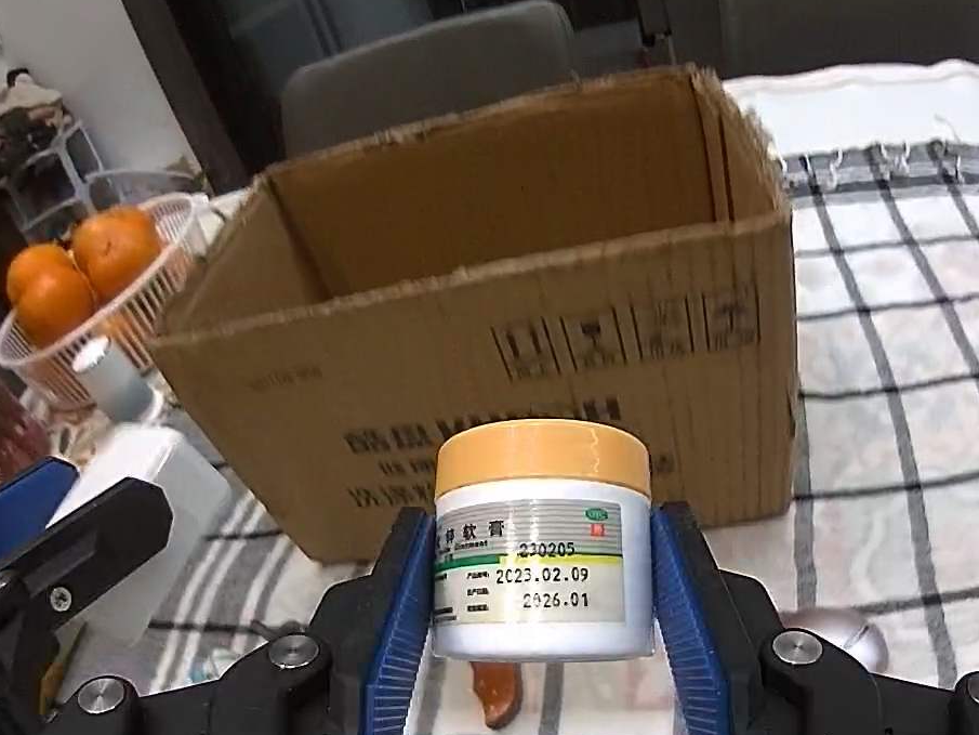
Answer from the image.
the on-screen vertical direction for getting the orange cap located at (539, 448) to the silver oval mouse is down
Horizontal move in the image needed to bring the orange cap located at (539, 448) to the silver oval mouse: right.
Horizontal move in the image needed to bring the silver oval mouse to the small jar: left.
Vertical direction in the photo, the silver oval mouse to the small jar: up.
the silver oval mouse is the destination; in depth from the camera, the small jar goes farther
the silver oval mouse is the destination; in depth from the camera, the orange cap located at (539, 448) goes farther
